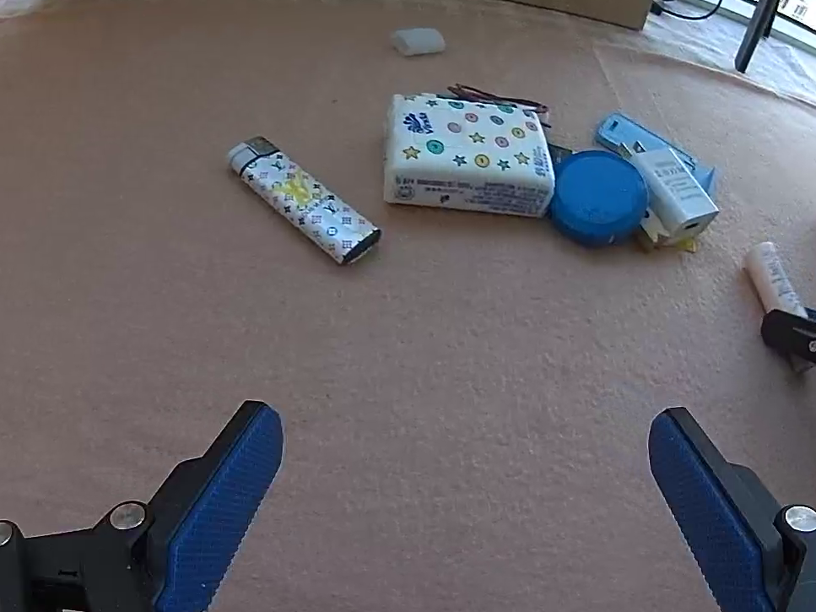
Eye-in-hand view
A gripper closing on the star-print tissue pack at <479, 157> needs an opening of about 3 inches.
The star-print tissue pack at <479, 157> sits 9 inches from the camera.
